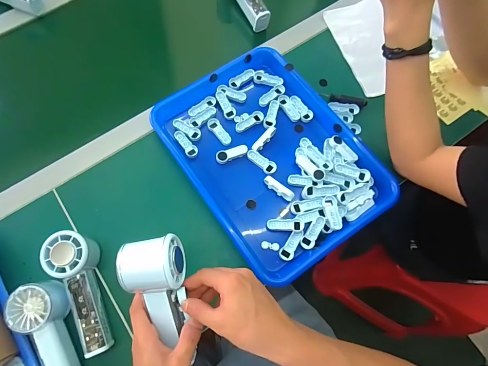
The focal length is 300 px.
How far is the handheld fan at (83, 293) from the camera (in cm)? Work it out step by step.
Endpoints: (58, 231), (112, 345)
Actual size ≈ 16.9 cm
Size in pixels = √((112 - 58)² + (345 - 231)²) = 126 px
Depth = focal length · actual size / size in pixels = 300 · 16.9 / 126 = 40.2 cm
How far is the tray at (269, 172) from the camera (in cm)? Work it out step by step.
Endpoints: (209, 73), (337, 246)
Actual size ≈ 33.9 cm
Size in pixels = √((337 - 209)² + (246 - 73)²) = 215 px
Depth = focal length · actual size / size in pixels = 300 · 33.9 / 215 = 47.3 cm
